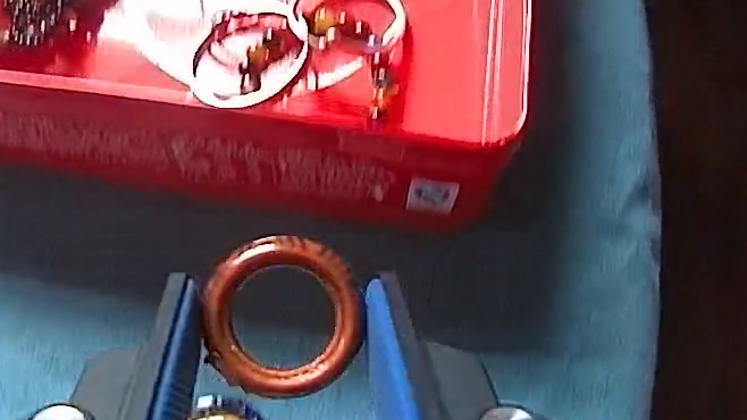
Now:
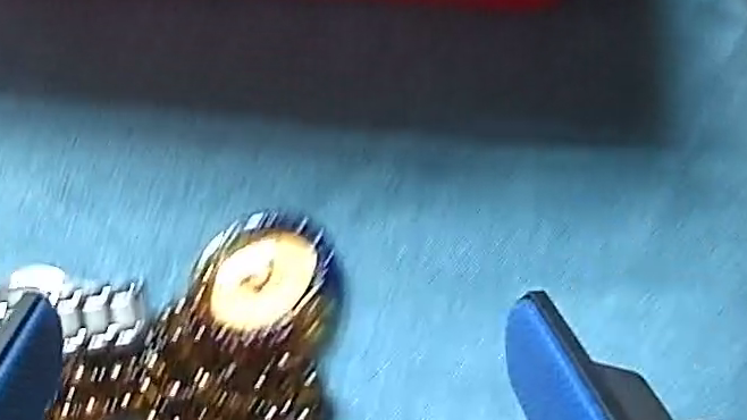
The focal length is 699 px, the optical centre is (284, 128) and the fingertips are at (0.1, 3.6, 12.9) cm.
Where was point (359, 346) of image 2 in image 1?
out of view
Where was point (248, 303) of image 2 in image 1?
out of view
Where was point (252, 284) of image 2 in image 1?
out of view
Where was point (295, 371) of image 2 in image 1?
out of view
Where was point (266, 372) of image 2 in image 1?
out of view
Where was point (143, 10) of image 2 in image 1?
[120, 209]
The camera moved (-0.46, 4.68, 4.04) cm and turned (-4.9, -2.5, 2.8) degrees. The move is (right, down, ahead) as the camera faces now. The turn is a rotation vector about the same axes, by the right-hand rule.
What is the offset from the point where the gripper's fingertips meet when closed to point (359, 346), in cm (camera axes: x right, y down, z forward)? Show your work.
Match in image 1: out of view, so can't triangulate
Depth ≈ 16.4 cm
Right of the camera ≈ 1.8 cm
Down from the camera ≈ 5.3 cm
Offset = (right, down, depth) − fingertips = (1.8, 5.3, 16.4) − (0.1, 3.6, 12.9) = (1.7, 1.7, 3.5) cm
Would the fingertips close on that exact spot? no
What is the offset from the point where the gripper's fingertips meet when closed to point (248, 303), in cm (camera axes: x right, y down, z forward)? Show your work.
Match in image 1: out of view, so can't triangulate
Depth ≈ 16.5 cm
Right of the camera = (x − centre x) × depth ÷ focal length = (248 − 284) × 16.5 ÷ 699 = -0.8 cm
Down from the camera = (y − centre y) × depth ÷ focal length = (303 − 128) × 16.5 ÷ 699 = 4.1 cm
Offset = (right, down, depth) − fingertips = (-0.8, 4.1, 16.5) − (0.1, 3.6, 12.9) = (-0.9, 0.5, 3.6) cm
Would the fingertips close on that exact spot? no
